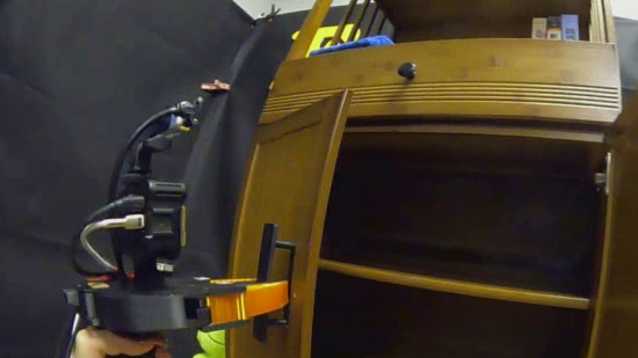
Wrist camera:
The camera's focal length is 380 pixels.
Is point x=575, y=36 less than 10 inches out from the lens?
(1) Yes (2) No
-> 2
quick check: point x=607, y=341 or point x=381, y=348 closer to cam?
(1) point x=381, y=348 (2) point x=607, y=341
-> 2
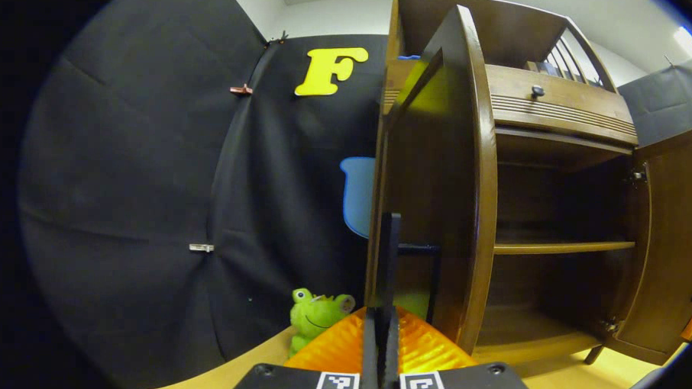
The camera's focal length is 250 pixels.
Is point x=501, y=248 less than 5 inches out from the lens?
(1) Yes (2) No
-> 2
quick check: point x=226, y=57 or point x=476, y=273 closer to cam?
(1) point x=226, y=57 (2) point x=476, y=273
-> 2
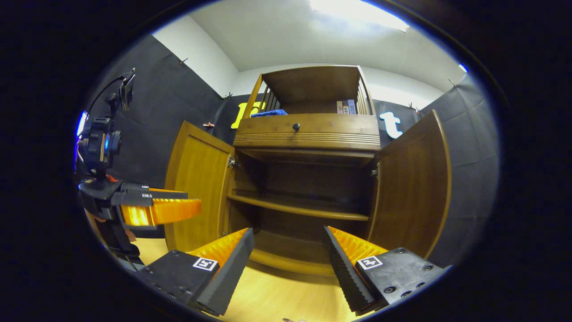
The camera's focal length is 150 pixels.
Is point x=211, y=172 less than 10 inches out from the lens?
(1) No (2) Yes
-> 1
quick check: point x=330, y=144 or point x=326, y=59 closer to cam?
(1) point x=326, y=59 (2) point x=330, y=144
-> 2
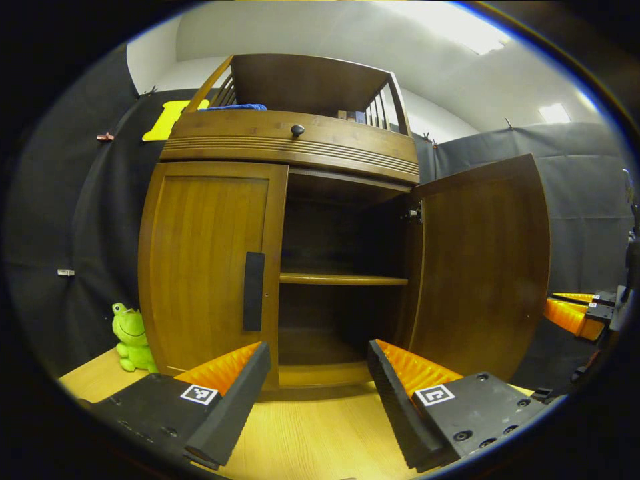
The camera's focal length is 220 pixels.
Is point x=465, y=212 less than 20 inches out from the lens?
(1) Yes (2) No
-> 1
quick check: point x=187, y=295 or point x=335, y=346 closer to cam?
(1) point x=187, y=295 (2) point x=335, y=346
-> 1
